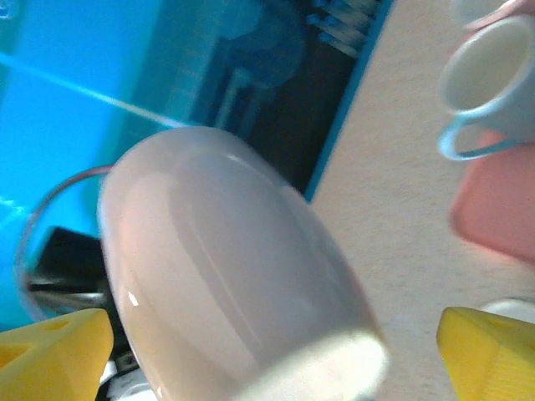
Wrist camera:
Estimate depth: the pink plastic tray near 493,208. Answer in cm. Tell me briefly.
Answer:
It's 33.8 centimeters away.
